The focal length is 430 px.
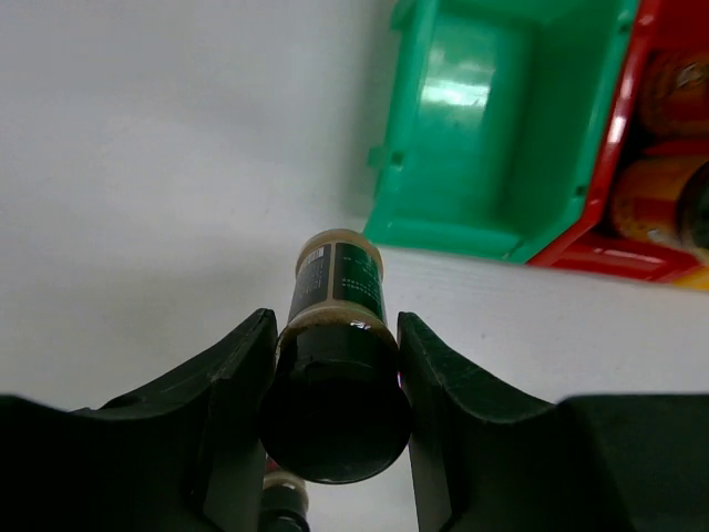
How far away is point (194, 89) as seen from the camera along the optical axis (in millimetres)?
281

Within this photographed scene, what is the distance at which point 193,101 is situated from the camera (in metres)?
0.283

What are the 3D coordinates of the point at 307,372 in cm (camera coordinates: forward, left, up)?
(11.0, 1.3, -2.5)

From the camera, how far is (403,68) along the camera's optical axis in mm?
241

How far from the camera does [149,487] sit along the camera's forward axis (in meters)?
0.059

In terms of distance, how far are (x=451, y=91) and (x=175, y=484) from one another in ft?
0.980

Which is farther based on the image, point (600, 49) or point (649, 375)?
point (649, 375)

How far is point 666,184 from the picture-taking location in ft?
0.817

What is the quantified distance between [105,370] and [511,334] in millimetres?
316

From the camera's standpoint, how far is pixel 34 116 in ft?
0.895

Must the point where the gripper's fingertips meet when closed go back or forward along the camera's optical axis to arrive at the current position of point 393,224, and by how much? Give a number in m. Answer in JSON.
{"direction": "forward", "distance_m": 0.125}

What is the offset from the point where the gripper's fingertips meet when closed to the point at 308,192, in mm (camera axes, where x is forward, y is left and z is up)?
(157, 29, 73)

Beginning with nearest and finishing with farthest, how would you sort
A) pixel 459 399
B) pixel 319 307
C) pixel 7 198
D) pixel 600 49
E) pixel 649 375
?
pixel 459 399 → pixel 319 307 → pixel 600 49 → pixel 7 198 → pixel 649 375

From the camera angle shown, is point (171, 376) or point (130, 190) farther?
point (130, 190)

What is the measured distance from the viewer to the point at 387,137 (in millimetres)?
248

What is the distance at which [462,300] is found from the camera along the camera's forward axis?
1.125 feet

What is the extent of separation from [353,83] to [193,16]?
0.358 ft

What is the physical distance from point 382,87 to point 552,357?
258 mm

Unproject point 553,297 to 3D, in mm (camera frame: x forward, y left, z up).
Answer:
(353, -160, -21)

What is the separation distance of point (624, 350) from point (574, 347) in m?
0.049

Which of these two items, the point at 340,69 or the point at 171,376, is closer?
the point at 171,376

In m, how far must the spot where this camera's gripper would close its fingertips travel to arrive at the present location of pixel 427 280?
0.195

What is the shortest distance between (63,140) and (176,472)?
294 millimetres

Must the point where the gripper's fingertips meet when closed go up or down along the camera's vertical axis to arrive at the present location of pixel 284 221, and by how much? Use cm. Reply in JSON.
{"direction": "up", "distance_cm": 5.3}

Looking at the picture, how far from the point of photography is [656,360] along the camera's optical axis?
0.382m

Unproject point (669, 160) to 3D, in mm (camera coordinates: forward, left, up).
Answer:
(261, -190, 68)

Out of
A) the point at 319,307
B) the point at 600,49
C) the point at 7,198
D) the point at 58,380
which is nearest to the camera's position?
the point at 319,307
